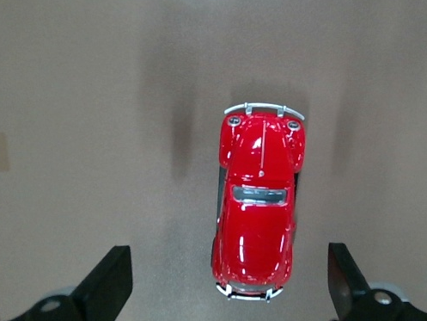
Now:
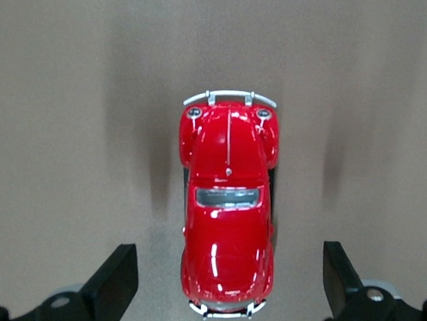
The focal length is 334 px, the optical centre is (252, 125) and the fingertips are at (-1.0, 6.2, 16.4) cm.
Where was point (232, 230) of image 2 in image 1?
[260, 223]
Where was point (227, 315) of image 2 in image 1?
[248, 297]
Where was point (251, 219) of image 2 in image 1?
[278, 215]
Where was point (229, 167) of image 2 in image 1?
[262, 169]
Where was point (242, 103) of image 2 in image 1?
[275, 115]
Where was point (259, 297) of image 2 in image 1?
[278, 283]
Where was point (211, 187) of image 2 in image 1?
[246, 185]
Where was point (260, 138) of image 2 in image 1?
[289, 145]
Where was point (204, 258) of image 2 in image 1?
[234, 246]
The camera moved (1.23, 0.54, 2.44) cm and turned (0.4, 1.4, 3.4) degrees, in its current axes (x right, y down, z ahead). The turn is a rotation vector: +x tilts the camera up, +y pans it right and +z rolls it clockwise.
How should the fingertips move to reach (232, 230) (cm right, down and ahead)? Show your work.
Match in image 1: (260, 223)
Lens distortion: small
Without the rotation = (260, 223) rotated by (-0.4, -1.4, -3.4) degrees = (258, 225)
Parallax in x = 258 - 232 = 26 px
Pixels from centre = 258 - 252 = 6 px
Depth = (focal length · move right - pixels from centre · move ahead) / parallax = (334 · 1.23 - 6 · 2.44) / 26 = (410.82 - 14.64) / 26 = 396.18 / 26 = 15.2 cm
Right of the camera = (x - centre x) · depth / focal length = (232 - 252) · 15.2 / 334 = -0.9 cm
Down from the camera = (y - centre y) · depth / focal length = (230 - 125) · 15.2 / 334 = 4.8 cm
From the fingertips = (right, down, depth) - fingertips = (-0.9, 4.8, 15.2) - (-1.0, 6.2, 16.4) = (0.1, -1.4, -1.2) cm
Between the fingers? maybe
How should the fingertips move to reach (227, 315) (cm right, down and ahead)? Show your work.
Match in image 1: (248, 297)
Lens distortion: small
Without the rotation = (248, 297) rotated by (-0.4, -1.4, -3.4) degrees = (250, 300)
Parallax in x = 250 - 227 = 23 px
Pixels from centre = 250 - 252 = -2 px
Depth = (focal length · move right - pixels from centre · move ahead) / parallax = (334 · 1.23 - (-2) · 2.44) / 23 = (410.82 - (-4.88)) / 23 = 415.7 / 23 = 18.1 cm
Right of the camera = (x - centre x) · depth / focal length = (227 - 252) · 18.1 / 334 = -1.4 cm
Down from the camera = (y - centre y) · depth / focal length = (315 - 125) · 18.1 / 334 = 10.3 cm
From the fingertips = (right, down, depth) - fingertips = (-1.4, 10.3, 18.1) - (-1.0, 6.2, 16.4) = (-0.4, 4.1, 1.7) cm
Between the fingers? no
